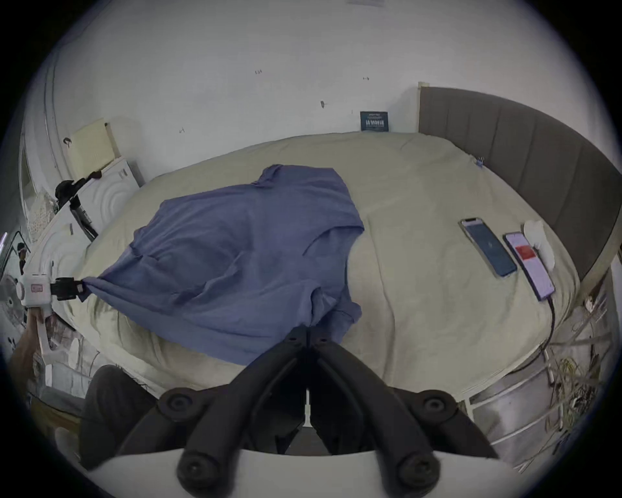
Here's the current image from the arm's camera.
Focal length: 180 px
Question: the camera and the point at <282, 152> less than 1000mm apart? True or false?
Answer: True

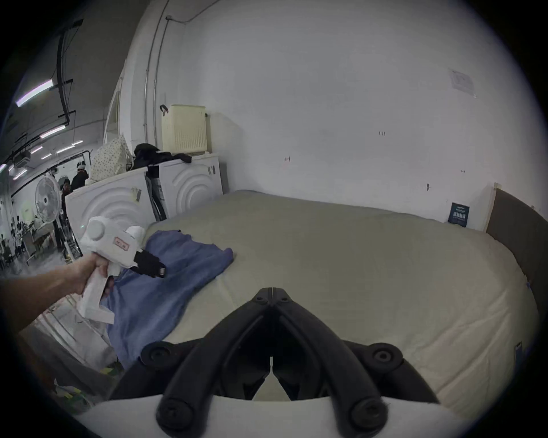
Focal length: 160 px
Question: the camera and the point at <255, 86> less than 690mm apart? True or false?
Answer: False

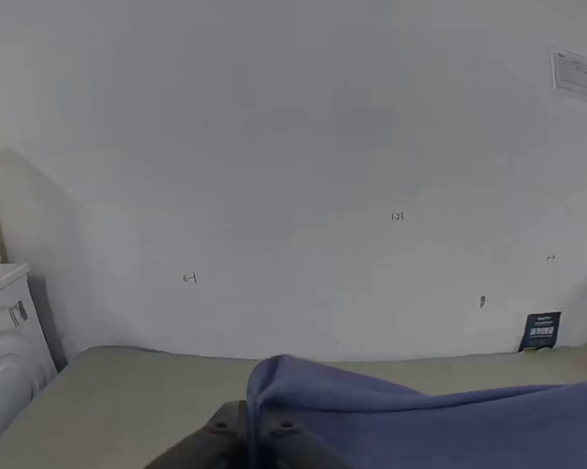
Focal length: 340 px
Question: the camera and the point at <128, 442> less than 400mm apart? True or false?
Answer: False

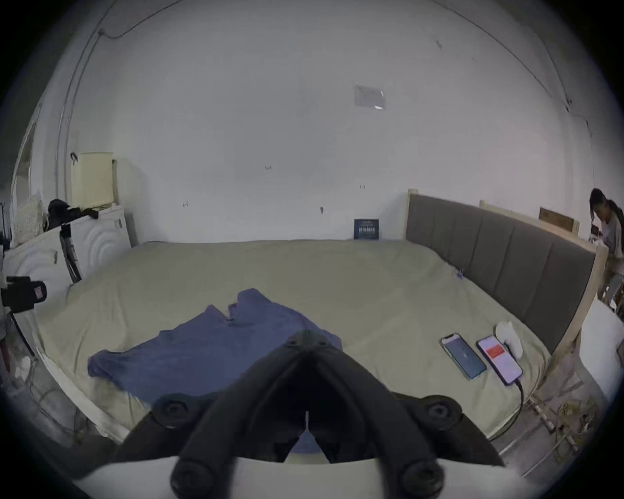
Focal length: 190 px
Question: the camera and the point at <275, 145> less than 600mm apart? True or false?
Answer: False

